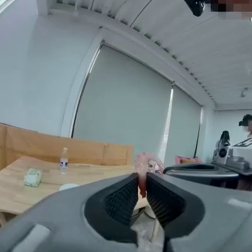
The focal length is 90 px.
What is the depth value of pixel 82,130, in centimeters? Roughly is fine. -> 129
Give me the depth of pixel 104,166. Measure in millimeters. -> 1085
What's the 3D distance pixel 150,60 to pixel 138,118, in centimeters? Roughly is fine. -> 123
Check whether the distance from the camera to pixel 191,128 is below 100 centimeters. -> no
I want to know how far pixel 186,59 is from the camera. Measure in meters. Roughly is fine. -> 1.57
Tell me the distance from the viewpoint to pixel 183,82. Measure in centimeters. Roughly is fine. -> 203
